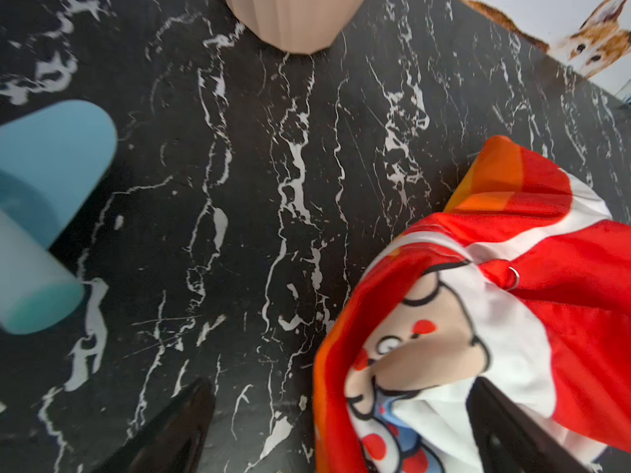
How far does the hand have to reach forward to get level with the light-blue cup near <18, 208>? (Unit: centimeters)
6.7 cm
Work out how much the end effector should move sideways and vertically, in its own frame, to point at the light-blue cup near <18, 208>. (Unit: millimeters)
162 mm to the left / 37 mm up
